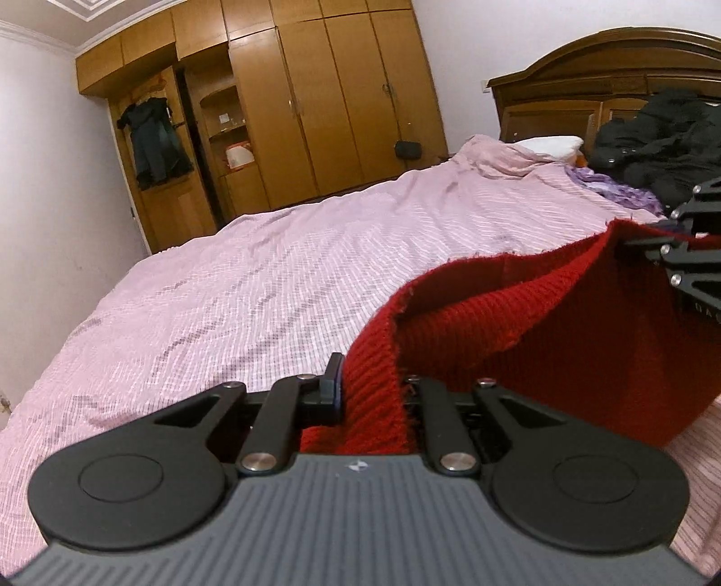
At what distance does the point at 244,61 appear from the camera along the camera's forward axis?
85.65 inches

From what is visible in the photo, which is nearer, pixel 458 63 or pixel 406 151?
pixel 458 63

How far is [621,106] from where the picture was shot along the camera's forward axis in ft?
3.000

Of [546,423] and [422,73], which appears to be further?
[422,73]

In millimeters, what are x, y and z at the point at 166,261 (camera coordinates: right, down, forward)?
(-778, -92, 1189)

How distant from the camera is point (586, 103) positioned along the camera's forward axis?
1.093 meters

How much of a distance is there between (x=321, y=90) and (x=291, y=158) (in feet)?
2.038

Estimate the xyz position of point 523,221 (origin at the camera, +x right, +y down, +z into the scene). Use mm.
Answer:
(364, -141, 694)

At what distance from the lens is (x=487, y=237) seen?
2.160 ft

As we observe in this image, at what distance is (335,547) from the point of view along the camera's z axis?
0.130ft

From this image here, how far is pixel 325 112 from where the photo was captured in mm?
2472

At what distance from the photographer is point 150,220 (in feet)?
9.664

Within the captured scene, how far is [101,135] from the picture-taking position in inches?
90.30

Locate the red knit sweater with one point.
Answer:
[562,324]

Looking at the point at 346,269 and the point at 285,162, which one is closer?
the point at 346,269

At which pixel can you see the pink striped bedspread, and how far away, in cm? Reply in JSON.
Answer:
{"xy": [270, 278], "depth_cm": 74.7}

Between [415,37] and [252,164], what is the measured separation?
1.812 meters

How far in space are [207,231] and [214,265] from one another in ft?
7.642

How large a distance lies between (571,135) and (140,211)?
361.8 cm
